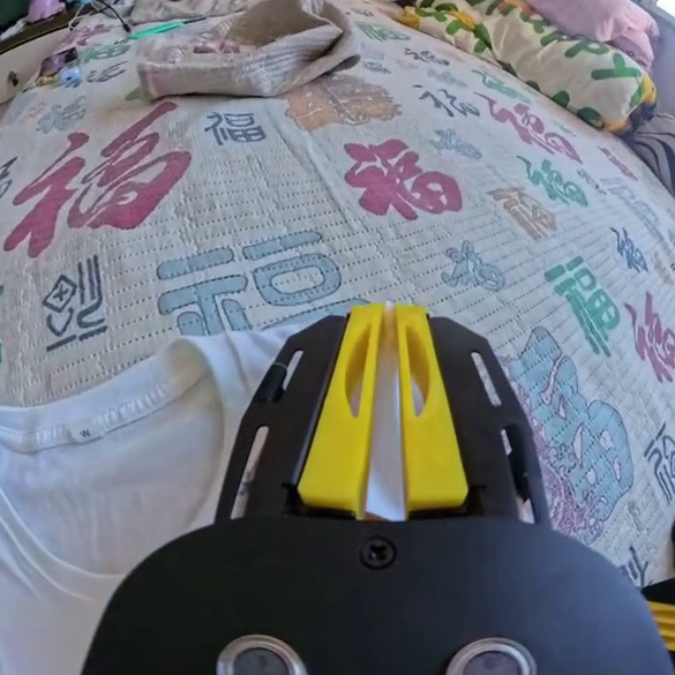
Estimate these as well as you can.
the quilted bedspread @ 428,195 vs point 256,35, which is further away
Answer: point 256,35
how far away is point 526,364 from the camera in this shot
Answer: around 25.7 cm
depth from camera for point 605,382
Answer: around 25.8 cm
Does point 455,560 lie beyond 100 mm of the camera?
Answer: no
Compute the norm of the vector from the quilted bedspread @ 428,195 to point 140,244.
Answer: around 30.4 cm
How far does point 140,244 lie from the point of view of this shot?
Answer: around 25.1 cm
